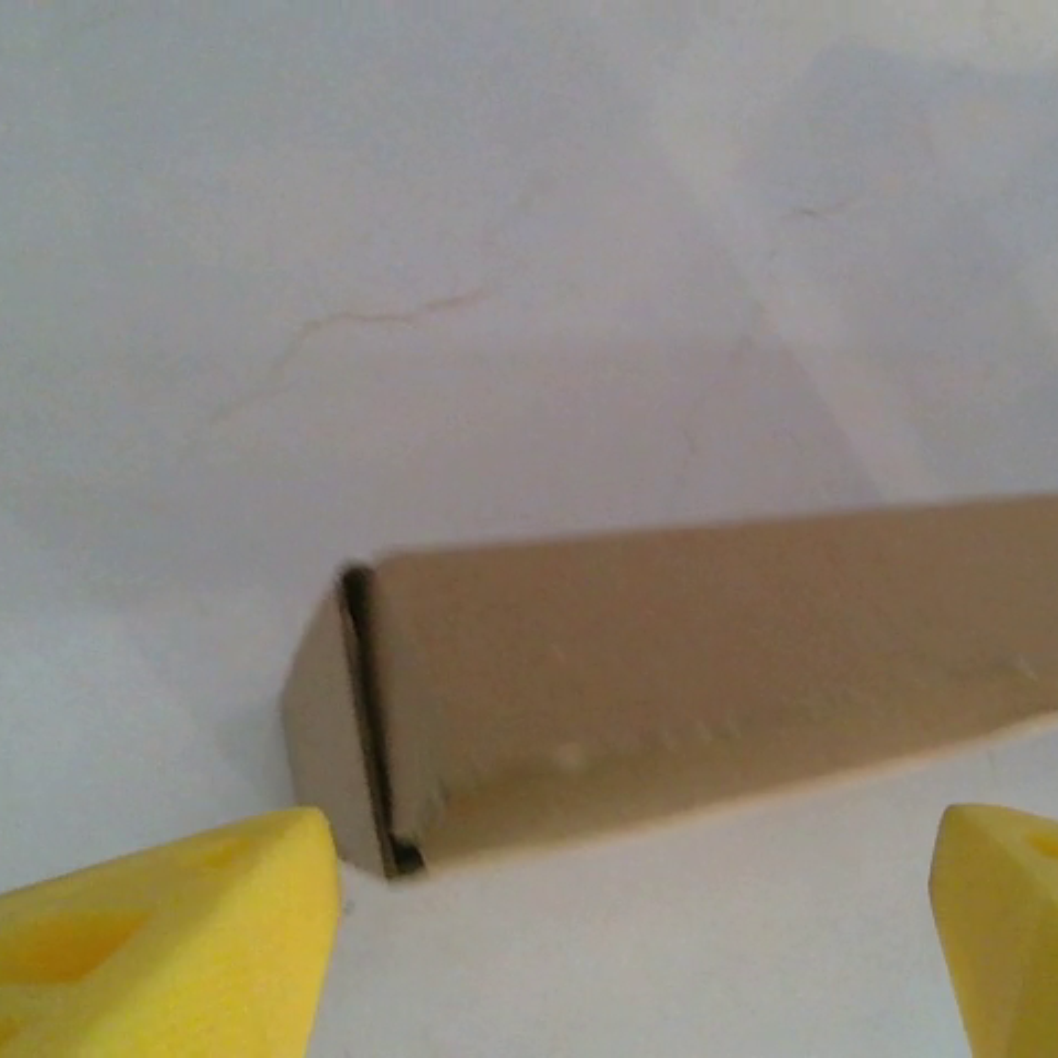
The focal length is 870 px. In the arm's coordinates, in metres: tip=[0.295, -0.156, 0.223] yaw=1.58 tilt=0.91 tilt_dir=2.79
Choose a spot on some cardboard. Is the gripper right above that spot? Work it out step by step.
Cardboard: at (519, 695)
Going straight down, the gripper lands at: (506, 858)
Error right in the picture ≈ -0.004 m
Error up in the picture ≈ 0.022 m
Picture right, in the arm's axes = (cos(yaw), sin(yaw)) = (cos(1.58), sin(1.58)) = (-0.009, 1.000)
Picture up, in the arm's axes = (-sin(yaw), cos(yaw)) = (-1.000, -0.009)
Move = error right · picture right + error up · picture up = -0.004 · (-0.009, 1.000) + 0.022 · (-1.000, -0.009) = (-0.022, -0.004) m
New position = tip + move = (0.295, -0.156) + (-0.022, -0.004) = (0.273, -0.160) m
Distance to move = √((-0.022)² + (-0.004)²) = 0.022 m
Lined up (within 0.02 m)? 0.022 ≥ 0.02, so no
